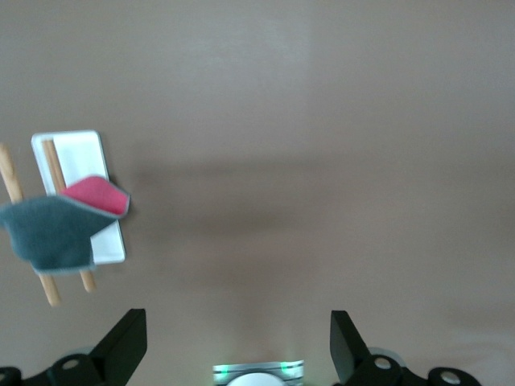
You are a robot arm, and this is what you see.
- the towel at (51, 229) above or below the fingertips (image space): above
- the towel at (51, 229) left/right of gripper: left
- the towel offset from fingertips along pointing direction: 256 mm
